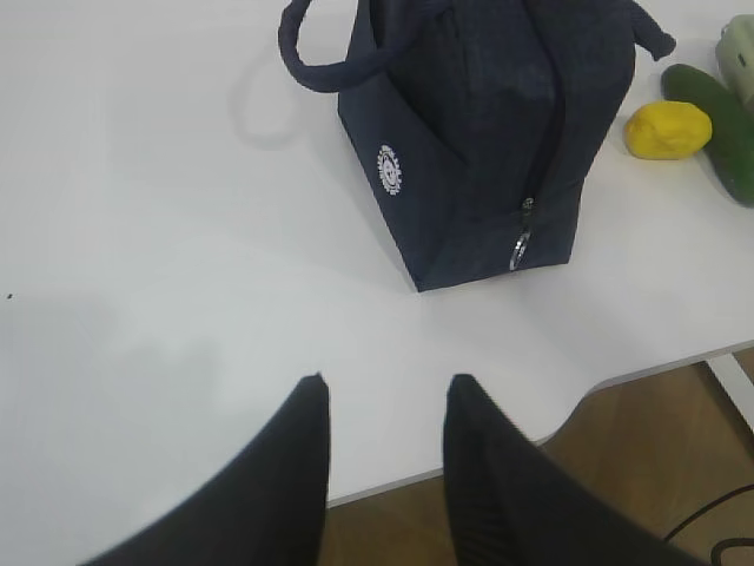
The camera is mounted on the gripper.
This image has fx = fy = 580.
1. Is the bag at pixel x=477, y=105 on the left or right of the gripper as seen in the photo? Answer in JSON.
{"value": "right"}
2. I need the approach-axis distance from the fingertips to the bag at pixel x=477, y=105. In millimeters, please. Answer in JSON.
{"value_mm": 226}
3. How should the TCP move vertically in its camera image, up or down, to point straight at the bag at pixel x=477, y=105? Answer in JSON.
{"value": "up"}
